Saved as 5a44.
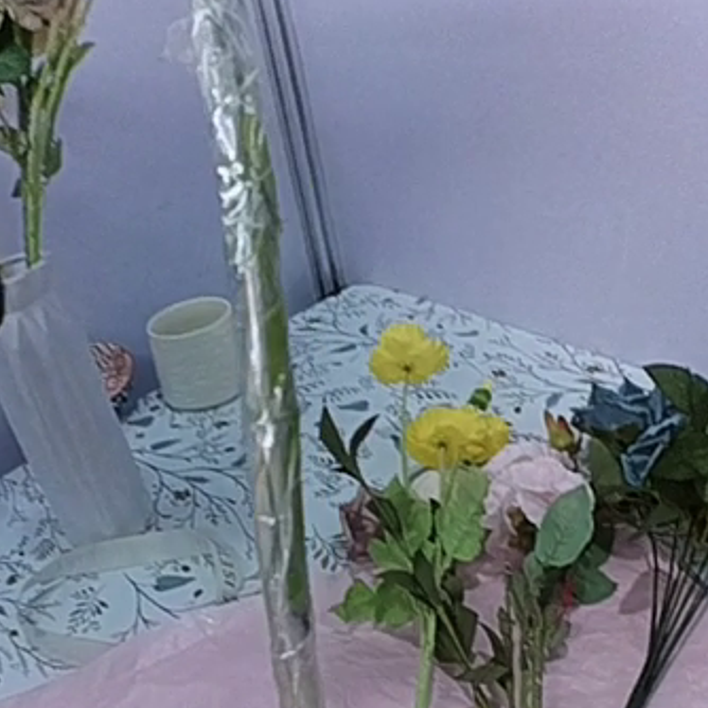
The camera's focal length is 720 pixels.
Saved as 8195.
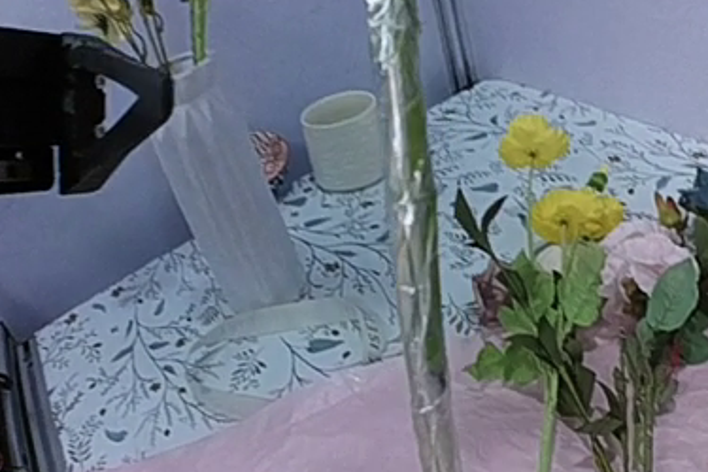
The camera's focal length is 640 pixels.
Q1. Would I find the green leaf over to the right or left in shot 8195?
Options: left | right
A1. right

